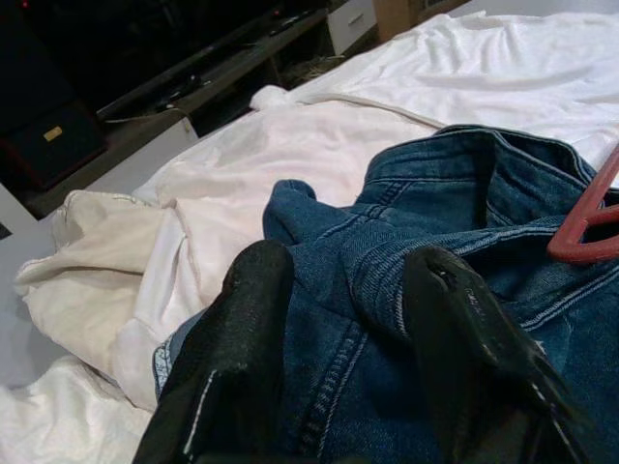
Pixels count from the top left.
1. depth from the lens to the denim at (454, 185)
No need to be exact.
The denim at (454, 185) sits about 27 cm away.
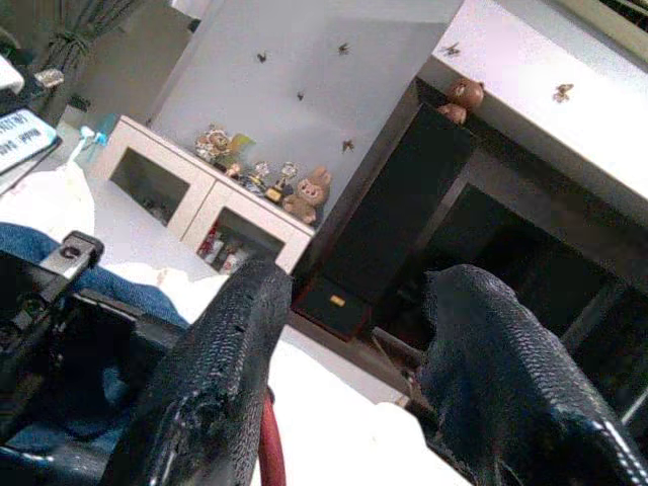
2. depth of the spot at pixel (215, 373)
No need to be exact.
The spot at pixel (215, 373) sits about 6 cm away.
